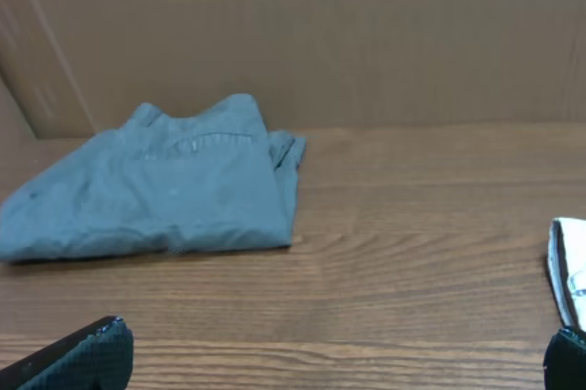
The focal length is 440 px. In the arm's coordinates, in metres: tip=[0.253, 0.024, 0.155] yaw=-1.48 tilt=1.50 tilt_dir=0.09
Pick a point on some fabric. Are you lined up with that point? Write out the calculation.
Fabric: pixel (173, 184)
Where the gripper would land if it went straight down: below the picture
Error right in the picture ≈ -0.176 m
Error up in the picture ≈ 0.316 m
Picture right, in the arm's axes = (cos(yaw), sin(yaw)) = (cos(-1.48), sin(-1.48)) = (0.091, -0.996)
Picture up, in the arm's axes = (-sin(yaw), cos(yaw)) = (0.996, 0.091)
Move = error right · picture right + error up · picture up = -0.176 · (0.091, -0.996) + 0.316 · (0.996, 0.091) = (0.299, 0.204) m
Target = tip + move = (0.253, 0.024) + (0.299, 0.204) = (0.552, 0.228) m
Length of the move = √(0.299² + 0.204²) = 0.362 m
Lined up (within 0.02 m)? 0.362 ≥ 0.02, so no
